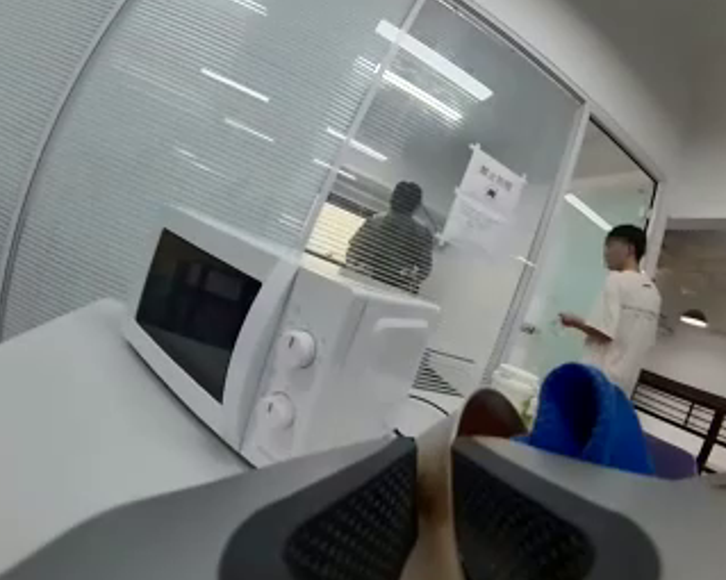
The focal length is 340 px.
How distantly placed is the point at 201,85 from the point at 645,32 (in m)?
2.766

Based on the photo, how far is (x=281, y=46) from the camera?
1138mm

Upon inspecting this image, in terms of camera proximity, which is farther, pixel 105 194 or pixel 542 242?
pixel 542 242

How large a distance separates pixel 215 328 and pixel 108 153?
3.621ft

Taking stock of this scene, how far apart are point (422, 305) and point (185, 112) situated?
1.156m

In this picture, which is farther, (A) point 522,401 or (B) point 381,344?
(A) point 522,401

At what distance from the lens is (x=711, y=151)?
151.8 cm

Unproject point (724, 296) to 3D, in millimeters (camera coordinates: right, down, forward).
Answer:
(4885, 199, 3156)

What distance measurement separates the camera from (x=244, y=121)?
1167 mm

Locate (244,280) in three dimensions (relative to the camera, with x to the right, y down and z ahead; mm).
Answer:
(-144, -10, 416)

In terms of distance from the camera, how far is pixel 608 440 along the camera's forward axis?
108mm

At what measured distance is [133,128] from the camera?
107.4 cm

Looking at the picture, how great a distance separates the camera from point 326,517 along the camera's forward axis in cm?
6.9

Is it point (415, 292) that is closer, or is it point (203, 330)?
point (203, 330)

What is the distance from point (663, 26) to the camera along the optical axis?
55.04 inches

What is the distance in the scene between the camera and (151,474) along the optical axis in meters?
0.319

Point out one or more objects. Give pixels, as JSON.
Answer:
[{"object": "bowl", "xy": [438, 578]}]

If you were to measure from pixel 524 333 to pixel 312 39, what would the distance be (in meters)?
1.700
